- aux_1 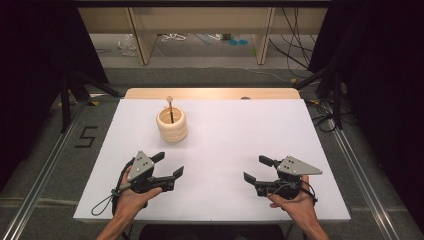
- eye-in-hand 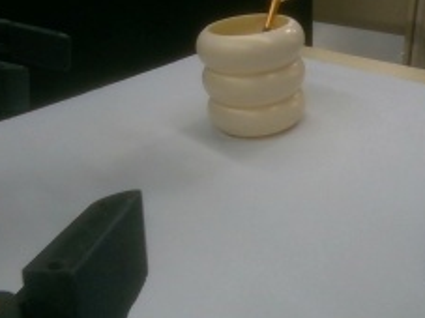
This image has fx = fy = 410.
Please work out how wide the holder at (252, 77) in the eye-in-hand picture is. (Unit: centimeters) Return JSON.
{"result_cm": 9.7}
